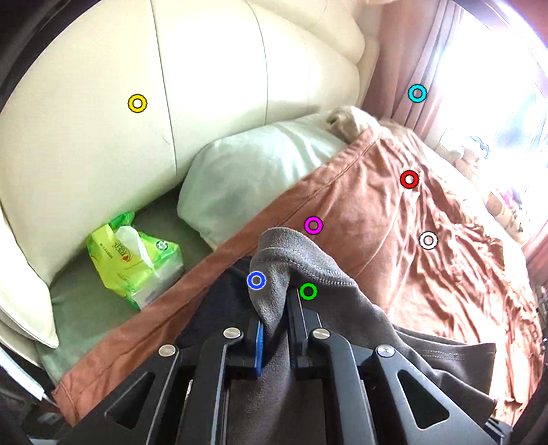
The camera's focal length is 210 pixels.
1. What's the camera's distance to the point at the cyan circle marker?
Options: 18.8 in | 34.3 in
34.3 in
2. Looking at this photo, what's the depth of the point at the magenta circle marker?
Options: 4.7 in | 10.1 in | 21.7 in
10.1 in
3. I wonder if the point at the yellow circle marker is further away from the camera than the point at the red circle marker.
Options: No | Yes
No
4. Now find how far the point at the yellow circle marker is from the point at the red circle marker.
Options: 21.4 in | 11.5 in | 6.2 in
21.4 in
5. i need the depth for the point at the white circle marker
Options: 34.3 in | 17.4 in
17.4 in
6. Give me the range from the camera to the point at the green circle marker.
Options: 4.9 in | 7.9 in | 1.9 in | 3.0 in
4.9 in
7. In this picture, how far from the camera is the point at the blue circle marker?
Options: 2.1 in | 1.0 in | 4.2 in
4.2 in
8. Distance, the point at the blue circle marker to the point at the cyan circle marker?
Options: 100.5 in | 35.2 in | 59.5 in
59.5 in
